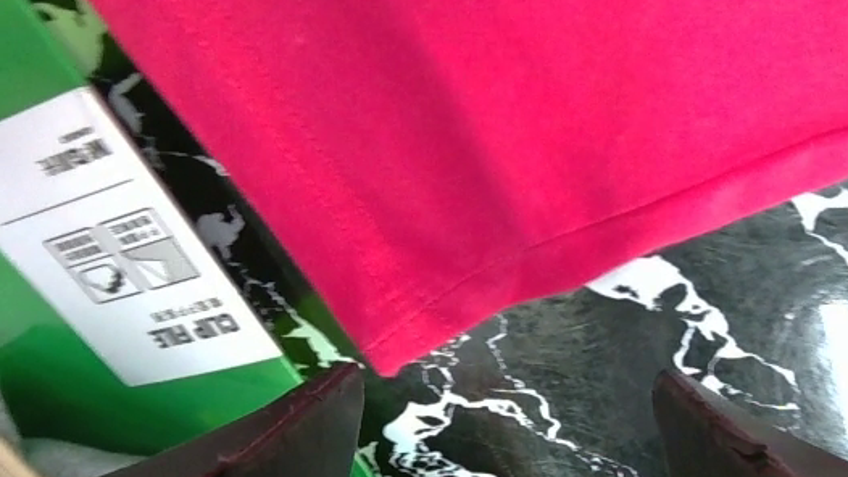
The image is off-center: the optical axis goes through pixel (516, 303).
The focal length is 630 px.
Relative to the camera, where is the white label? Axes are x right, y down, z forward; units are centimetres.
(-9.5, -1.6, 14.1)
